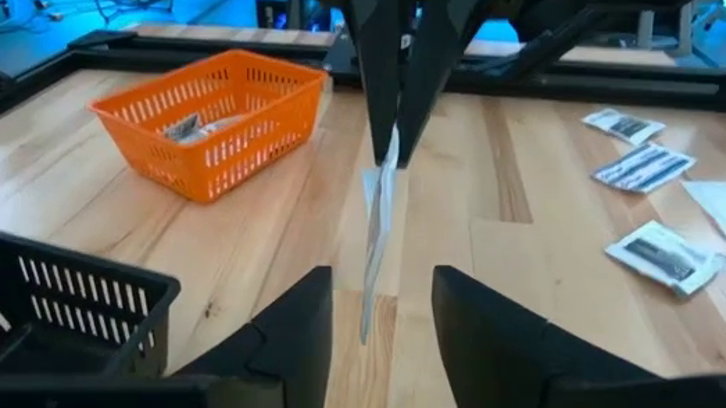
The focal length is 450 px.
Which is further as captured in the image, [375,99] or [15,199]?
[15,199]

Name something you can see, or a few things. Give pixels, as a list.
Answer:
- thin white paper packet [375, 240]

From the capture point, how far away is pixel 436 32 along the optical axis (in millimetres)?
139

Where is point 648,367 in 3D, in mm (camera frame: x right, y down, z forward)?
(146, 84, 233)

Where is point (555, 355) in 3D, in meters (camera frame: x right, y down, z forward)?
(0.027, 0.022, 0.064)

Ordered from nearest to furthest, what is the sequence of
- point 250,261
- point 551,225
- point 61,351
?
1. point 61,351
2. point 250,261
3. point 551,225

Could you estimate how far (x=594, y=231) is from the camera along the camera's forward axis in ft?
1.046

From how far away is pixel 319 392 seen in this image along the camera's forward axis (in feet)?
0.274

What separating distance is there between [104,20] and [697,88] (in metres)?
3.949

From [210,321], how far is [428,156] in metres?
0.231

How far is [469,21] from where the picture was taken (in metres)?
0.142

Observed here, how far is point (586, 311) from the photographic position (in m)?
0.261

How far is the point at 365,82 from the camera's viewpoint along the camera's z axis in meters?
0.138

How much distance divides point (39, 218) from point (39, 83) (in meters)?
0.262

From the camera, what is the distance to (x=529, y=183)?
36.4cm

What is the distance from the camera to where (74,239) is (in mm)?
295

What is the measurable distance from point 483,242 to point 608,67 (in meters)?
0.341

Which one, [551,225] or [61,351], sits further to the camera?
[551,225]
